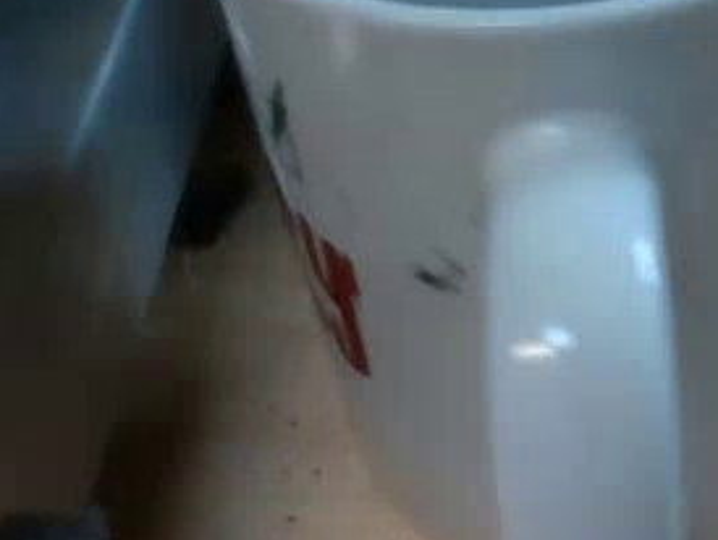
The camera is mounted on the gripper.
Along the camera's viewing axis, the mug @ <562, 82> is 15 cm out.
Given pixel <355, 77> and pixel <656, 336>, the farther one from the lens is pixel <355, 77>.
The real-world distance between pixel <653, 310> and the mug @ <562, 82> is approximately 3 cm.
For pixel <596, 284> versus pixel <428, 428>, closer to the camera is pixel <596, 284>.
The depth gap between pixel <653, 310> and the farther pixel <449, 287> is 3 cm.
In this image, the depth of pixel <263, 475> is roughly 23 cm.
Straight-line distance, pixel <656, 336> to pixel <355, 77>: 4 cm.
